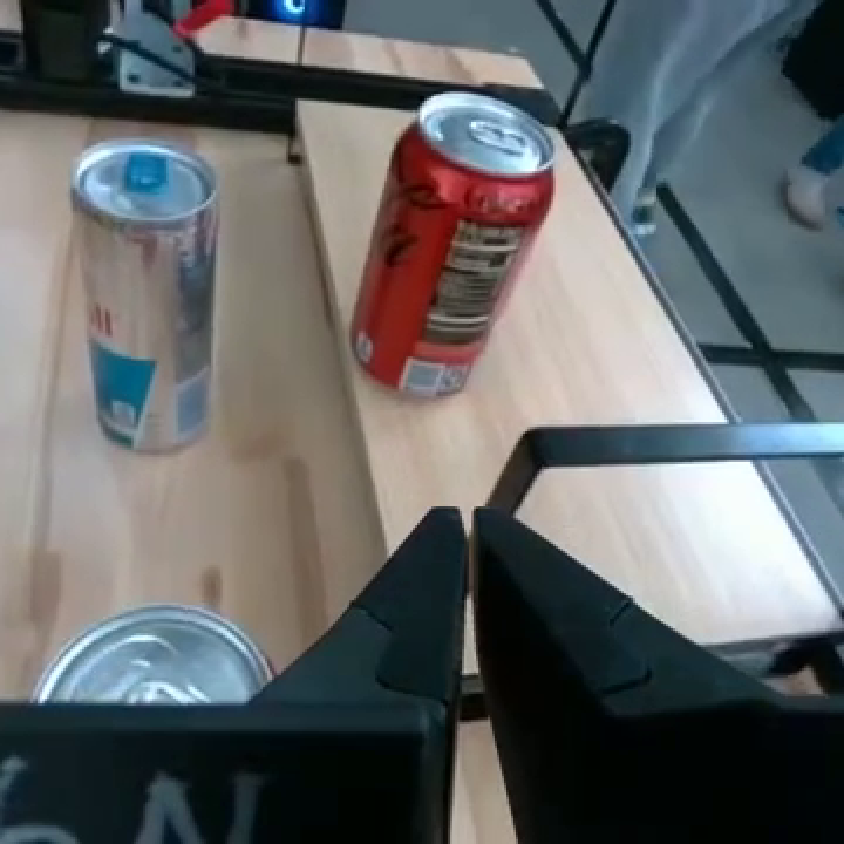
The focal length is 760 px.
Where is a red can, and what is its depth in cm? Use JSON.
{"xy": [467, 198], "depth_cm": 27.5}
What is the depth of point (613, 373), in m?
0.40
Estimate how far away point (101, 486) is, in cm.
34.3
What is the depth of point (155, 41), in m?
0.55
